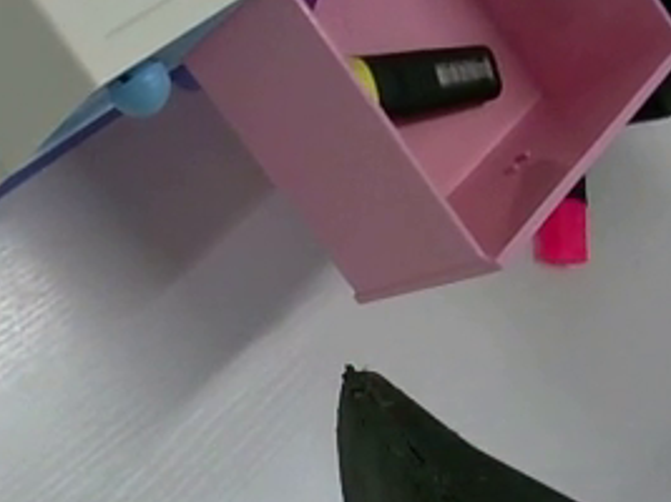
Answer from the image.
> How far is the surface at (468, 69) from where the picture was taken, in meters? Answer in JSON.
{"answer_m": 0.412}
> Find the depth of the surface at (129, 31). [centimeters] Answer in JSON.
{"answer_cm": 25.2}
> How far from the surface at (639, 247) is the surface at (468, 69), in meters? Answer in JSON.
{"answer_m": 0.233}
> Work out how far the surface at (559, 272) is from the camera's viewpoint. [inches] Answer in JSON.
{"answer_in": 21.9}
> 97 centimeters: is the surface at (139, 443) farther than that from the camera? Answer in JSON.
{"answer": false}
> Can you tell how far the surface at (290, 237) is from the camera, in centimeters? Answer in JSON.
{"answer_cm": 46.2}
